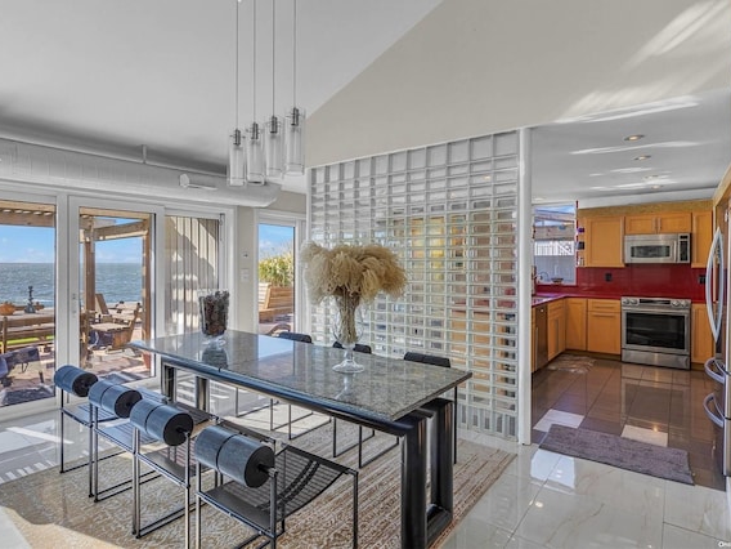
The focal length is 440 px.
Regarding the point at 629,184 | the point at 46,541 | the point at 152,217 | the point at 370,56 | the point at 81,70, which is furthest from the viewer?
the point at 629,184

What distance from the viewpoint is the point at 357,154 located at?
4109 millimetres

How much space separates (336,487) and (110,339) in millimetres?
3057

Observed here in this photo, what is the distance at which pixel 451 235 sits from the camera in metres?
3.66

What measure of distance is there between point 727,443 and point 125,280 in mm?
5166

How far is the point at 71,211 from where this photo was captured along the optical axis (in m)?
4.02

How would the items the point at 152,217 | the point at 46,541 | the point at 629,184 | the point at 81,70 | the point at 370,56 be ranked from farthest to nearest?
1. the point at 629,184
2. the point at 152,217
3. the point at 370,56
4. the point at 81,70
5. the point at 46,541

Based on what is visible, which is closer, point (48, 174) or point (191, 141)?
point (48, 174)

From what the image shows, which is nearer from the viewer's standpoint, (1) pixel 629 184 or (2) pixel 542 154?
(2) pixel 542 154

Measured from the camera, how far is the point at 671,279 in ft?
20.2

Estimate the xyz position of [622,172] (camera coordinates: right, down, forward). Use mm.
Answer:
(2717, -1085, 4732)

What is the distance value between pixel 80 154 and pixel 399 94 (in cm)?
263

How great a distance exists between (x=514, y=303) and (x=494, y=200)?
80 cm

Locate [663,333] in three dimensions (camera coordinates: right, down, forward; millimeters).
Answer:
(3805, 748, 5727)

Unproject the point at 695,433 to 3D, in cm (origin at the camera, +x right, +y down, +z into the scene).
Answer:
(262, 126, 357)

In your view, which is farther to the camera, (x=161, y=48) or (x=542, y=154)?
(x=542, y=154)

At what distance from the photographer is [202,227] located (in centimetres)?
524

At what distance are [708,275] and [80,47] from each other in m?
4.78

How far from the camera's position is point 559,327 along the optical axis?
6182mm

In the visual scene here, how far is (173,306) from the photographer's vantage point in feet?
16.2

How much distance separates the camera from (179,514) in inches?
93.3

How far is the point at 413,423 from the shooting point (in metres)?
1.87

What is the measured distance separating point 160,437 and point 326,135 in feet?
10.7
